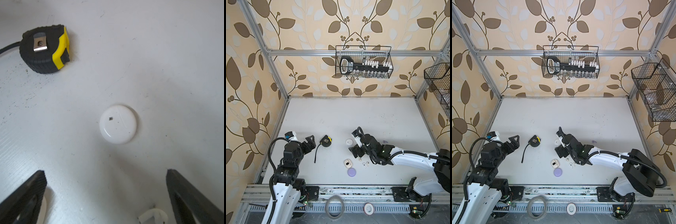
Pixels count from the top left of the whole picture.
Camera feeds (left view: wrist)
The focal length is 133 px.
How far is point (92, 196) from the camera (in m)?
0.161
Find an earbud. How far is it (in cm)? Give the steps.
Position in the image: (152, 214)
Edges: (139, 215), (167, 215)
Span in pixels = 167 - 139 = 28 px
True span: about 3.2 cm
Distance = focal length * true span / span in pixels = 133 * 3.2 / 28 = 15.2 cm
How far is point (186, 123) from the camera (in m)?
0.192
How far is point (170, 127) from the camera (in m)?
0.190
